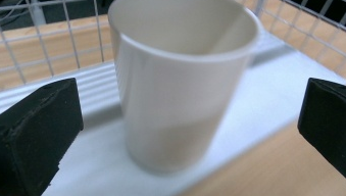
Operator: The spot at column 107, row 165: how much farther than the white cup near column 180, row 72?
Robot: 2.8 inches.
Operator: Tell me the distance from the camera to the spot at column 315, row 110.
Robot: 3.1 inches.
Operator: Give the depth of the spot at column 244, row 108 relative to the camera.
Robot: 8.3 inches.
